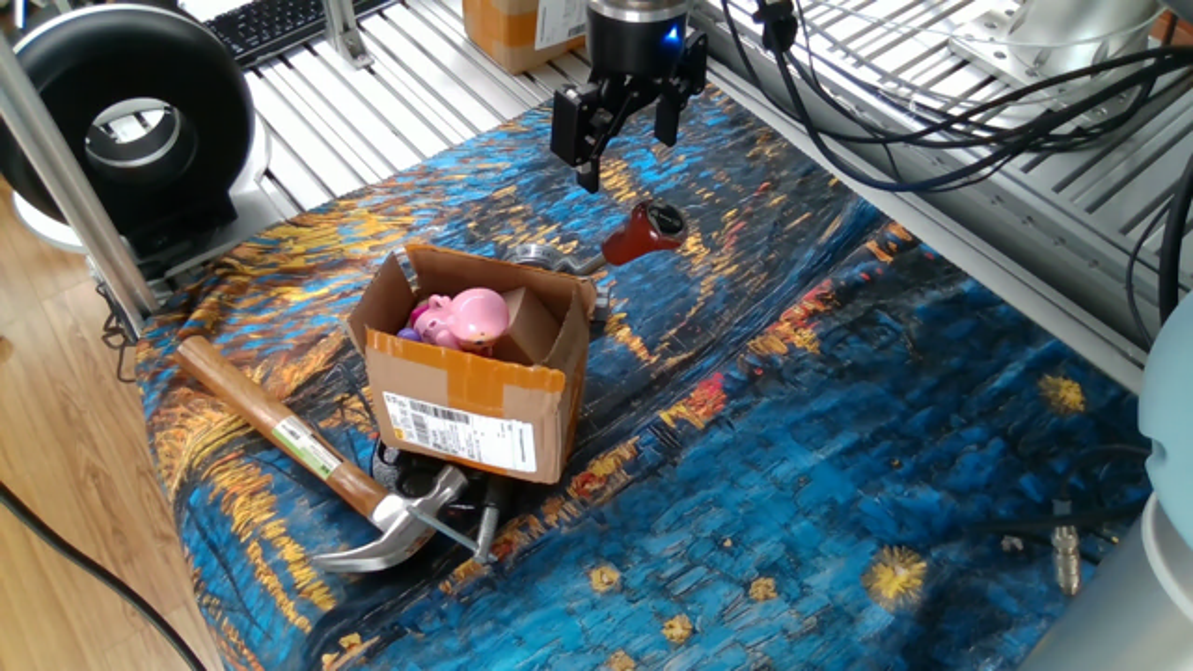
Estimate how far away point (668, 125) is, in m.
0.747
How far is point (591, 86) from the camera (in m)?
0.647
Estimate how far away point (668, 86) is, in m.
0.688
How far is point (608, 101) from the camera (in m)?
0.660
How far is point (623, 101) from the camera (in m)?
0.663
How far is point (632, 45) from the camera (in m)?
0.614
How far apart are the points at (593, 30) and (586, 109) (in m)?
0.055
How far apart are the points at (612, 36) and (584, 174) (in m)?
0.122
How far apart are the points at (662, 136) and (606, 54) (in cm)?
14.5
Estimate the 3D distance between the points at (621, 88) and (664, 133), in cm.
10.7
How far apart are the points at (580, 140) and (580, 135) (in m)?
0.005
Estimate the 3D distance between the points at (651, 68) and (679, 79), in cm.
10.9
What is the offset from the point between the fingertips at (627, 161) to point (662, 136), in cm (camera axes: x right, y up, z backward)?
3.2, 2.5, -1.6
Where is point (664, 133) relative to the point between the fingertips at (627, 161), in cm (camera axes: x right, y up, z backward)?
3.3, 2.7, -1.1
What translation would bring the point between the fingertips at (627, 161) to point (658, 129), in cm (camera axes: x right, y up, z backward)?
2.8, 3.1, -1.4
